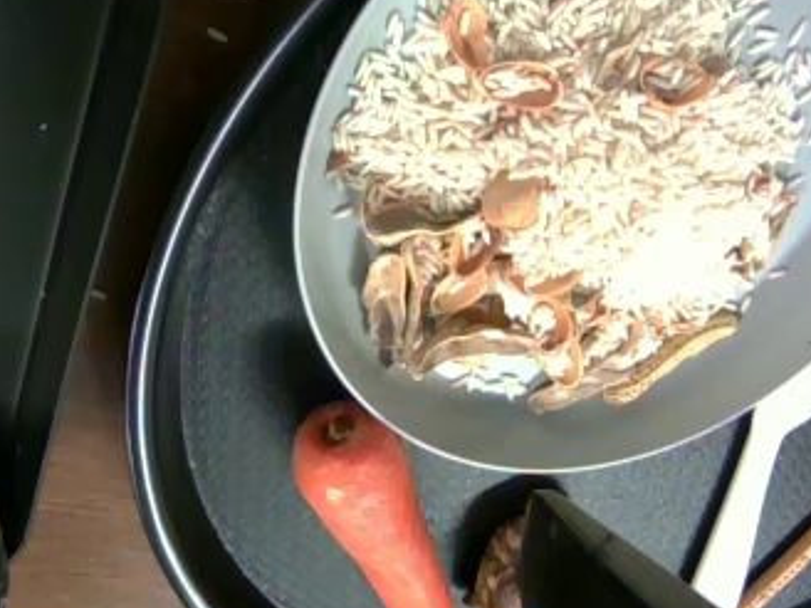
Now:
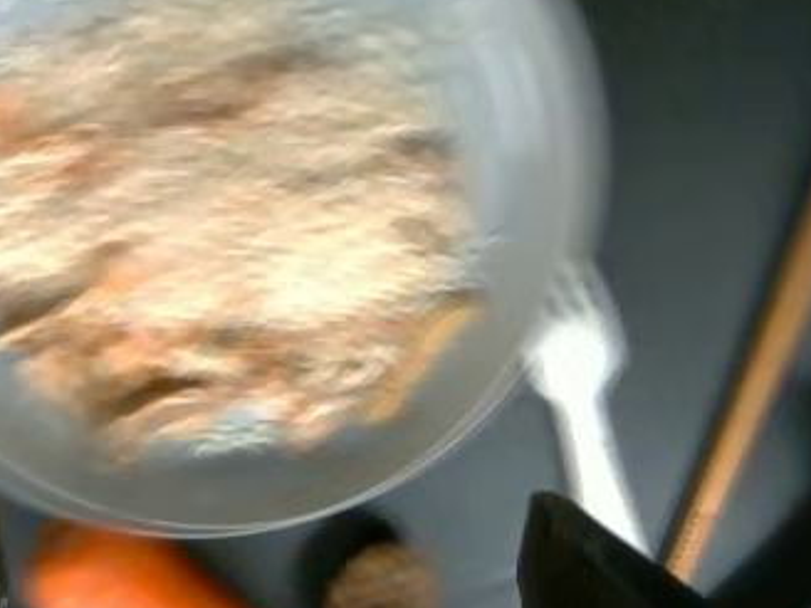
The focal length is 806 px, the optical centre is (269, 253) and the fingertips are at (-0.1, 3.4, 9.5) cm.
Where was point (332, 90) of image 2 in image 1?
[746, 104]
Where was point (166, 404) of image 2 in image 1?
[483, 335]
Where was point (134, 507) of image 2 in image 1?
[395, 418]
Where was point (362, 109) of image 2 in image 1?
[756, 129]
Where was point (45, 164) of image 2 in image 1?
[513, 86]
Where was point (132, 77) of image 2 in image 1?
[607, 33]
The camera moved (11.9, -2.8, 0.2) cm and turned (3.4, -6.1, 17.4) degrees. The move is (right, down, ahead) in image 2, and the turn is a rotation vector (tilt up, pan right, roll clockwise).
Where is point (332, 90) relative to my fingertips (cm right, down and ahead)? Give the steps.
Same point in image 1: (746, 104)
Lens distortion: small
Without the rotation = (746, 104) rotated by (-3.4, 6.1, -17.4) degrees = (795, -12)
Disparity in x = 795 - 332 = 463 px
Pixels from centre = 795 - 269 = 526 px
Depth = (focal length * move right - pixels from centre * move ahead) / disparity = (806 * 11.9 - 526 * 0.2) / 463 = (9591.4 - 105.2) / 463 = 9486.2 / 463 = 20.5 cm
Right of the camera = (x - centre x) * depth / focal length = (332 - 269) * 20.5 / 806 = 1.6 cm
Down from the camera = (y - centre y) * depth / focal length = (90 - 253) * 20.5 / 806 = -4.1 cm
From the fingertips = (right, down, depth) - fingertips = (1.6, -4.1, 20.5) - (-0.1, 3.4, 9.5) = (1.7, -7.5, 11.0) cm
Between the fingers? no
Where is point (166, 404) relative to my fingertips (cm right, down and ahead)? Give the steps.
Same point in image 1: (483, 335)
Lens distortion: small
Without the rotation = (483, 335) rotated by (-3.4, 6.1, -17.4) degrees = (601, 303)
Disparity in x = 601 - 166 = 435 px
Pixels from centre = 601 - 269 = 332 px
Depth = (focal length * move right - pixels from centre * move ahead) / disparity = (806 * 11.9 - 332 * 0.2) / 435 = (9591.4 - 66.4) / 435 = 9525 / 435 = 21.9 cm
Right of the camera = (x - centre x) * depth / focal length = (166 - 269) * 21.9 / 806 = -2.8 cm
Down from the camera = (y - centre y) * depth / focal length = (404 - 253) * 21.9 / 806 = 4.1 cm
From the fingertips = (right, down, depth) - fingertips = (-2.8, 4.1, 21.9) - (-0.1, 3.4, 9.5) = (-2.7, 0.7, 12.4) cm
Between the fingers? no
